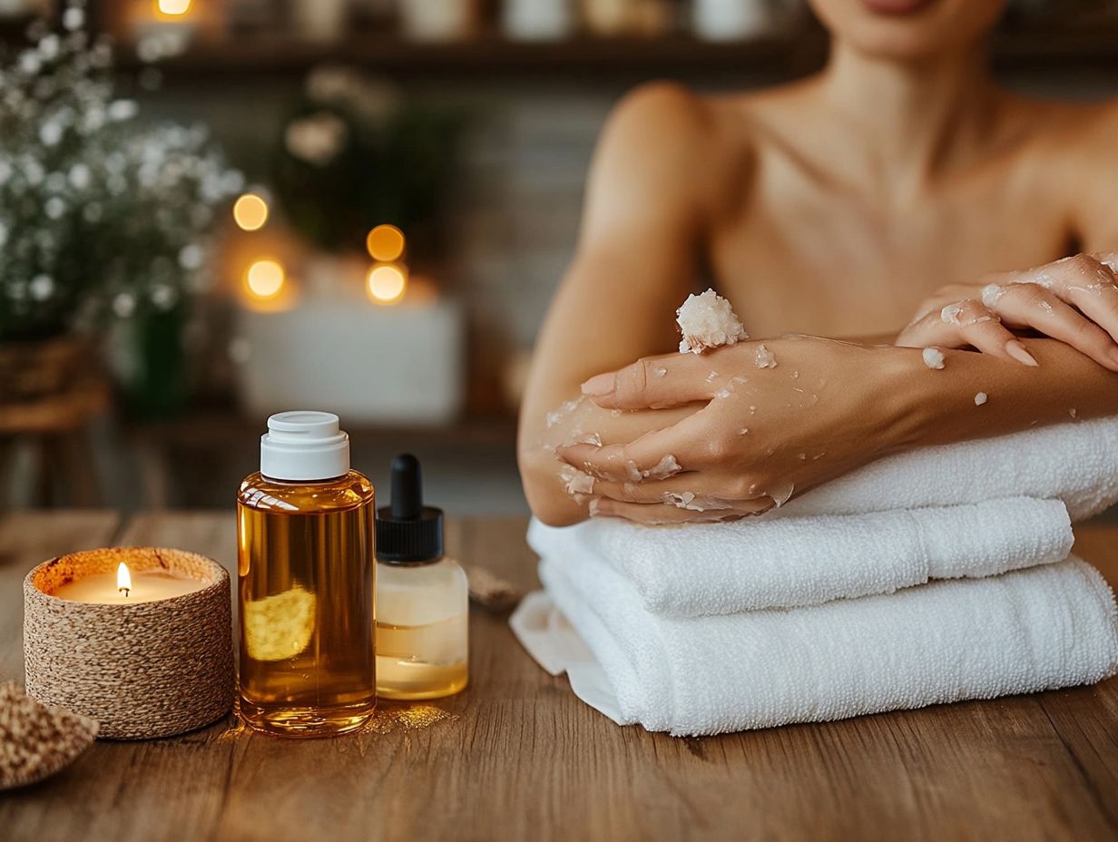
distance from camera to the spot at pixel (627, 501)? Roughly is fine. 100 centimetres
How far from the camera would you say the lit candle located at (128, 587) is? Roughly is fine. 96 centimetres
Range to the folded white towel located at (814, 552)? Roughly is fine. 98 centimetres
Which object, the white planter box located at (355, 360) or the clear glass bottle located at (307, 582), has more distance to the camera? the white planter box
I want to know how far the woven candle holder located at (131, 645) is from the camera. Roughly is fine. 92 centimetres
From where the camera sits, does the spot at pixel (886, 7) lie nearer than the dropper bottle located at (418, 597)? nope
